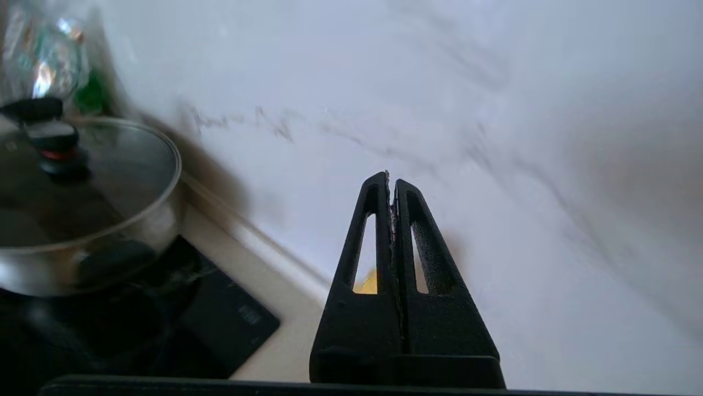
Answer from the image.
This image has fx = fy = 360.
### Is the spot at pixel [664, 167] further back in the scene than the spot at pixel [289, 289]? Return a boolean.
False

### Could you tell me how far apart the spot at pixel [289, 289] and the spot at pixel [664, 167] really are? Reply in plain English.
About 41.9 cm apart.

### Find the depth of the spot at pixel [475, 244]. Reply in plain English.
It's roughly 28.1 cm from the lens.

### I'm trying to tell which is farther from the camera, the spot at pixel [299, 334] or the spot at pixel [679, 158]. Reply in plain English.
The spot at pixel [299, 334] sits farther back.

